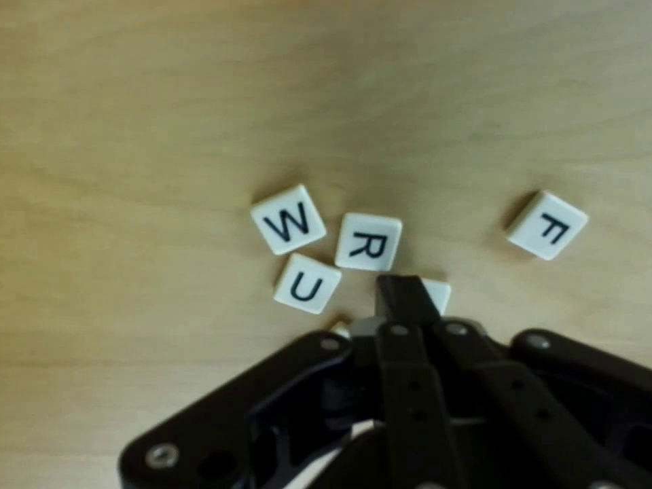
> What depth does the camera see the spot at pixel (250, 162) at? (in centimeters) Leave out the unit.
15
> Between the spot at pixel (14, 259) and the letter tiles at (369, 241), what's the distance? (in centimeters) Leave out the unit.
12
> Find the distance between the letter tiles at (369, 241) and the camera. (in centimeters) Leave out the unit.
16
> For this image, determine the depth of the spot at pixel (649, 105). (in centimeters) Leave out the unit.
14
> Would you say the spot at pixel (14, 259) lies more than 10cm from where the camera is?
yes
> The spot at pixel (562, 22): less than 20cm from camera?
yes
